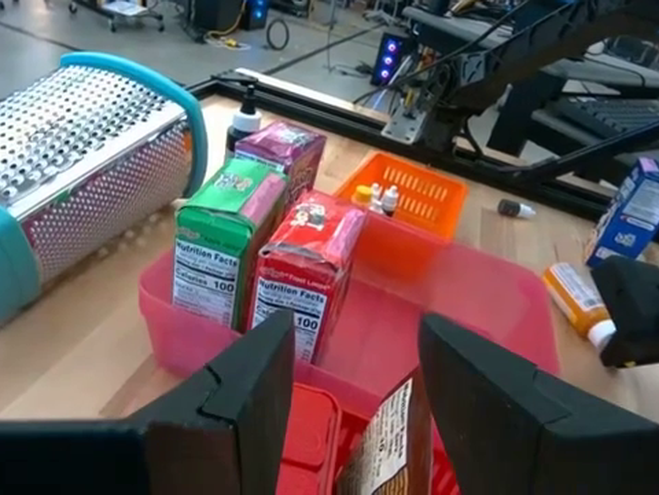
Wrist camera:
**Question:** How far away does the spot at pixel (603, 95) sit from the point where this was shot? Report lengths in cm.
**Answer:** roughly 94.5 centimeters

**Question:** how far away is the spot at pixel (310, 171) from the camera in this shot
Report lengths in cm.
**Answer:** roughly 34.5 centimeters

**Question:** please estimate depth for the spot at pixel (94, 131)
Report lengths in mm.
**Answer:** roughly 315 millimeters

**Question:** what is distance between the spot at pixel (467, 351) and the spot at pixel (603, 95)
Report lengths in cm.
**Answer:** roughly 107.5 centimeters

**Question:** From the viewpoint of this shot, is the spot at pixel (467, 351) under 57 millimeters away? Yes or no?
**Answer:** no

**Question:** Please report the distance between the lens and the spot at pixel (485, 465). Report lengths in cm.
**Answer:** roughly 7.4 centimeters

